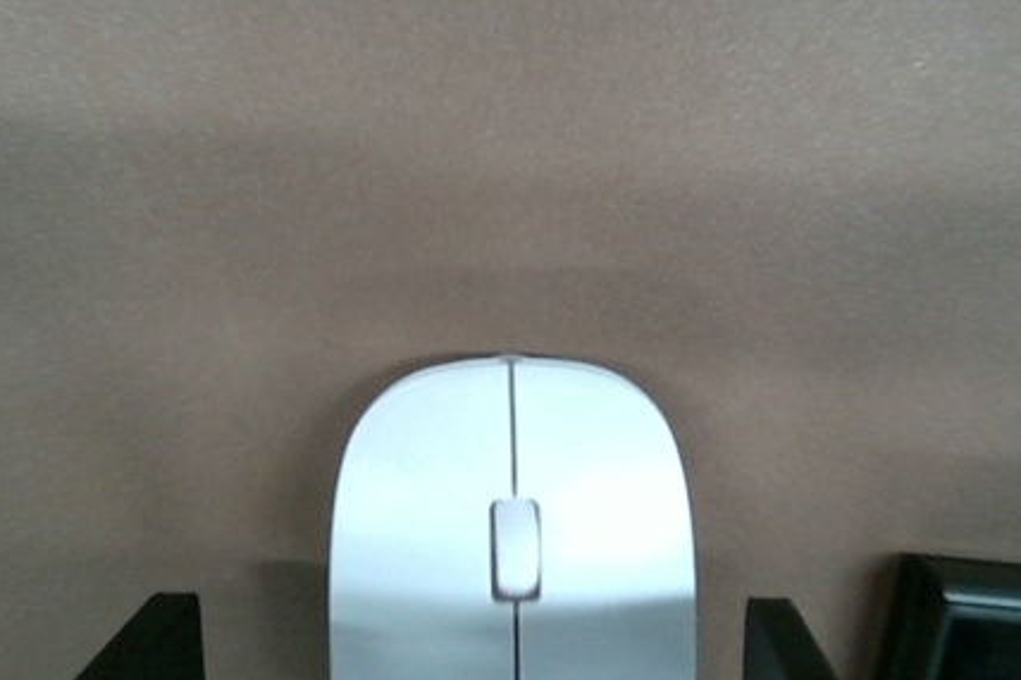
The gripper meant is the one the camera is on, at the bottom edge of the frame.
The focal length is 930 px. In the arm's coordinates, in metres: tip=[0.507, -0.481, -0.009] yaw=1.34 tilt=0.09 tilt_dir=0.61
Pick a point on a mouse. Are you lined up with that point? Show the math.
Mouse: at (511, 650)
Going straight down, the gripper lands at: (474, 660)
Gap right in the picture ≈ 0.006 m
Gap up in the picture ≈ 0.018 m
Picture right, in the arm's axes = (cos(yaw), sin(yaw)) = (cos(1.34), sin(1.34)) = (0.229, 0.973)
Picture up, in the arm's axes = (-sin(yaw), cos(yaw)) = (-0.973, 0.229)
Move = gap right · picture right + gap up · picture up = 0.006 · (0.229, 0.973) + 0.018 · (-0.973, 0.229) = (-0.016, 0.010) m
Goal = tip + move = (0.507, -0.481) + (-0.016, 0.010) = (0.491, -0.471) m
Length of the move = √((-0.016)² + 0.010²) = 0.019 m
Lined up (within 0.02 m)? 0.019 < 0.02, so yes
